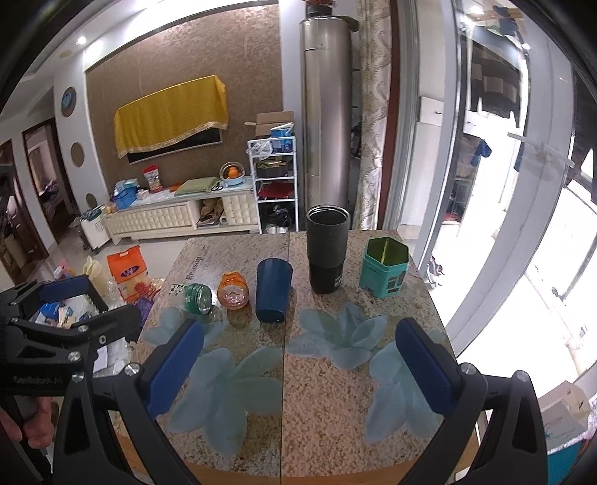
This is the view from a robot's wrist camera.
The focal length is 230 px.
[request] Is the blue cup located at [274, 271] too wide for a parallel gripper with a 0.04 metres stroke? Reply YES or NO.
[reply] YES
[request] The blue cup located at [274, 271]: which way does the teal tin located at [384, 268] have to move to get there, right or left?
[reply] left
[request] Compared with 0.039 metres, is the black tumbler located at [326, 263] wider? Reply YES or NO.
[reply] YES
